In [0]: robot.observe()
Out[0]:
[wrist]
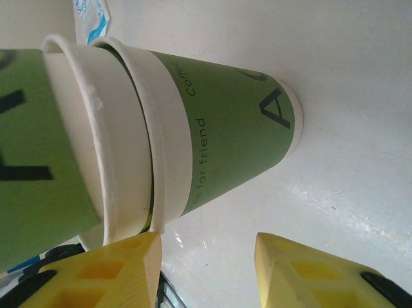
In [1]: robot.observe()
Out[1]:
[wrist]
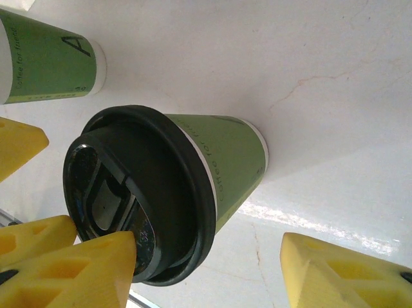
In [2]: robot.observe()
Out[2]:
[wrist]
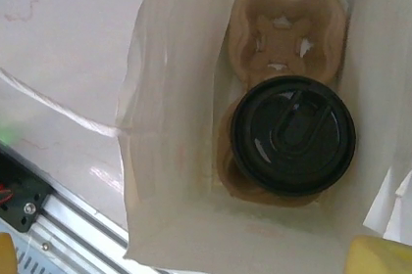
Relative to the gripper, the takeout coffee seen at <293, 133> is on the right.
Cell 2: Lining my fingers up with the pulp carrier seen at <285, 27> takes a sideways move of 4 inches to the right.
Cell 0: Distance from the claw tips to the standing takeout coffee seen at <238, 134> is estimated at 2 inches.
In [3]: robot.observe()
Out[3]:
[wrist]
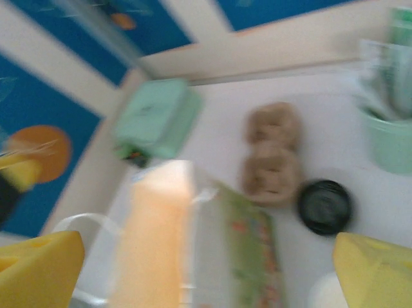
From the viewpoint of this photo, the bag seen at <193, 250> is 10 inches away.
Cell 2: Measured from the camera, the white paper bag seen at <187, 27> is 10 inches away.
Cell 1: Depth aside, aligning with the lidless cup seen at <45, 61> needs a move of 5 inches to the left and 2 inches up.
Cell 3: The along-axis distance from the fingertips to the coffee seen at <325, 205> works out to 11 inches.
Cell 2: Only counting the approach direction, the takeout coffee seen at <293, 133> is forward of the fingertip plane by 6 inches.
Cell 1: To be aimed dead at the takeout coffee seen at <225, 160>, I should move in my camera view up.
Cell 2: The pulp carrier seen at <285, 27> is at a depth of 16 inches.
